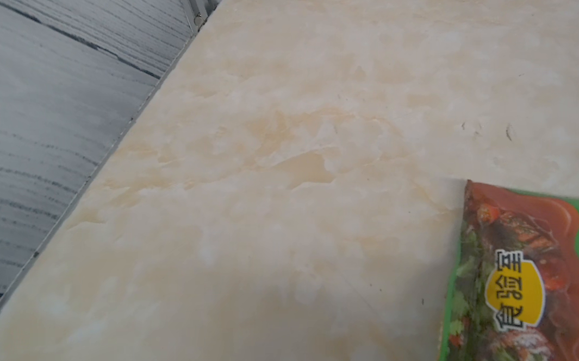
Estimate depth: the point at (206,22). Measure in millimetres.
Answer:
383
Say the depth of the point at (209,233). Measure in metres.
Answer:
0.218
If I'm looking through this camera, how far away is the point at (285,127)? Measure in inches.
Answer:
10.3
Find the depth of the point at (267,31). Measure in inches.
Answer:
14.0
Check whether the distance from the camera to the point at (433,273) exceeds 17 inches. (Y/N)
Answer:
N
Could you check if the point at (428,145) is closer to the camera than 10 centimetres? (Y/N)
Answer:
N
